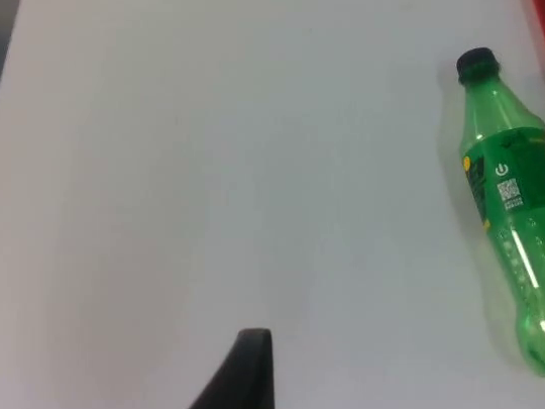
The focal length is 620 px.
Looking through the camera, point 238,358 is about ten centimetres away.
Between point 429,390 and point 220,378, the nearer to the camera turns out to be point 220,378.
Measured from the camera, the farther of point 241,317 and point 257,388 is point 241,317.
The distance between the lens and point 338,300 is forty-four centimetres.
